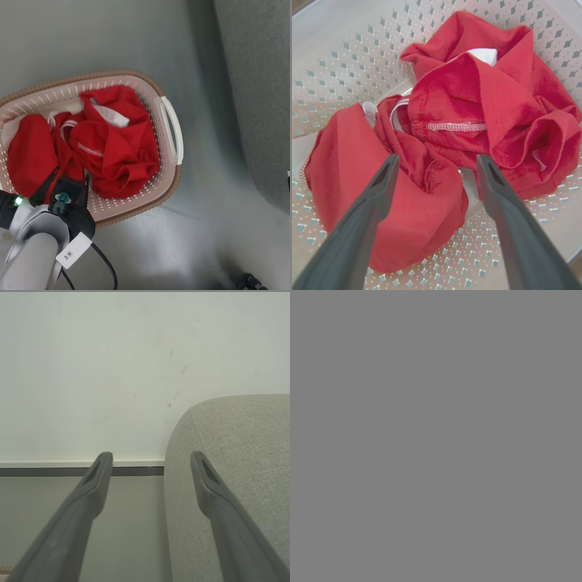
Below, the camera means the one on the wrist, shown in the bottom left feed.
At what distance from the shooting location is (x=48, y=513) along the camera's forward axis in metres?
0.526

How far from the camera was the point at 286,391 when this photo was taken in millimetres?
474

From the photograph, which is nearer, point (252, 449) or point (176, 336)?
point (252, 449)

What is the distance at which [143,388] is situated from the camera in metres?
0.493

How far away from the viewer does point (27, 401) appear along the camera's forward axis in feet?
1.713

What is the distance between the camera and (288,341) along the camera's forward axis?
42.0cm

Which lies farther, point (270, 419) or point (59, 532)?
point (270, 419)

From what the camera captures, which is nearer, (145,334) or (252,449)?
(252,449)

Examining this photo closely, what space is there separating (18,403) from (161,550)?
1.689 ft

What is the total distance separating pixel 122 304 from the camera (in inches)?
16.19

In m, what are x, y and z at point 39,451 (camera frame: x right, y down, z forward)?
(-0.313, 0.044, 0.600)

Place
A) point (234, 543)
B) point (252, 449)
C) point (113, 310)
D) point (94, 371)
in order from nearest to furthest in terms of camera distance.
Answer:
point (234, 543) < point (252, 449) < point (113, 310) < point (94, 371)

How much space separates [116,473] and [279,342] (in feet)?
1.800

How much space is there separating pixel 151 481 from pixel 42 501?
0.324 metres

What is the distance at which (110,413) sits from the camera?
53.0 cm

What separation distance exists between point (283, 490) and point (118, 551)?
402 mm

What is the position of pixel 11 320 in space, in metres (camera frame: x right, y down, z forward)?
(-0.282, -0.246, 0.434)

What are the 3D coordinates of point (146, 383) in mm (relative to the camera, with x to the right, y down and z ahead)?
(4, -128, 488)

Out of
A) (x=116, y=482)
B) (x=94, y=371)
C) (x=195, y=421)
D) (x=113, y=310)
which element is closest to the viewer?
(x=195, y=421)

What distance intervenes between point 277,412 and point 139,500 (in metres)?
0.421

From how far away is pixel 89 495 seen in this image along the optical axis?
0.278ft

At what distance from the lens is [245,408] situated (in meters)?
0.288

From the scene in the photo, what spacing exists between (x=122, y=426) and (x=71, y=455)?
19.0 centimetres
